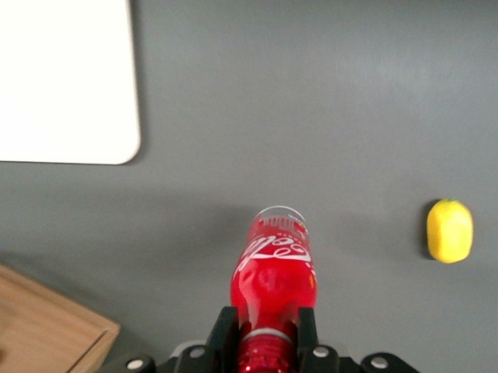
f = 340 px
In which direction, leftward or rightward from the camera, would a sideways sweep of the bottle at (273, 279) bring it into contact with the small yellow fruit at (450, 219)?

rightward

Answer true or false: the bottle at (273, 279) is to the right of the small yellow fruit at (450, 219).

false

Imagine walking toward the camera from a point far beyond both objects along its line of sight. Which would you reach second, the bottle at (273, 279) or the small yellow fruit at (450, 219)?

the bottle

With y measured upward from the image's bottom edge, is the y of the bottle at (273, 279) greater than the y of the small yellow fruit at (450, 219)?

no

